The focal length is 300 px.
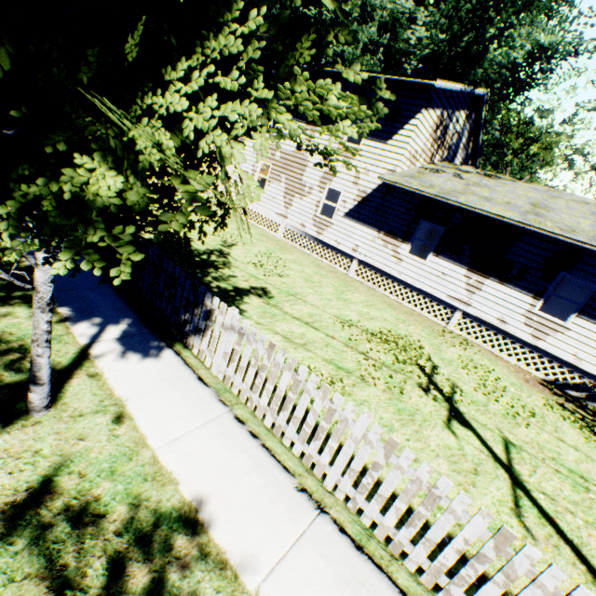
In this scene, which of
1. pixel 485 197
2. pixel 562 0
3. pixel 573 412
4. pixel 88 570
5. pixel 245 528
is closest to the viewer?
pixel 88 570

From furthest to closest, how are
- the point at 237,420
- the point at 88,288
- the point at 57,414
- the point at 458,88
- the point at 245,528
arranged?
the point at 458,88
the point at 88,288
the point at 237,420
the point at 57,414
the point at 245,528

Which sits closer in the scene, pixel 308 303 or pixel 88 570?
pixel 88 570

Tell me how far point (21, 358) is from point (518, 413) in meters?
10.2

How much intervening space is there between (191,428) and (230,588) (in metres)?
1.74

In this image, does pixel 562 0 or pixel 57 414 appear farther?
pixel 562 0

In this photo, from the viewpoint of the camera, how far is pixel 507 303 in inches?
431

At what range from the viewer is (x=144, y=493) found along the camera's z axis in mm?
3057

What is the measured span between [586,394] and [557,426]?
478cm

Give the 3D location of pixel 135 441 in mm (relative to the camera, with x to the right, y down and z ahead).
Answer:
(-1911, 1692, 3504)

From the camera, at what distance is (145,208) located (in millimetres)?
1804

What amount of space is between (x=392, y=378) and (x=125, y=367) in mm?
5524

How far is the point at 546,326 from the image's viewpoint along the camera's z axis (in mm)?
10336

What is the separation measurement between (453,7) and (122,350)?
95.2ft

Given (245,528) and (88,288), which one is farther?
(88,288)

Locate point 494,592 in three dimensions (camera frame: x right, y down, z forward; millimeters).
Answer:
(1850, 2782, 2812)

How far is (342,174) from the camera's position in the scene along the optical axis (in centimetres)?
1433

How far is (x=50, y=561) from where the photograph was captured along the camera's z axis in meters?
2.39

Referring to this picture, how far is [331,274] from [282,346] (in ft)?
25.6

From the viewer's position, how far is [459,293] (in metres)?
11.8

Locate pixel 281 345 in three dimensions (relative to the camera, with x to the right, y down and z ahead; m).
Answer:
(-0.37, 1.07, 6.76)

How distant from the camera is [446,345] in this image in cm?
1041

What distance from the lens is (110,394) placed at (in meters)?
3.97
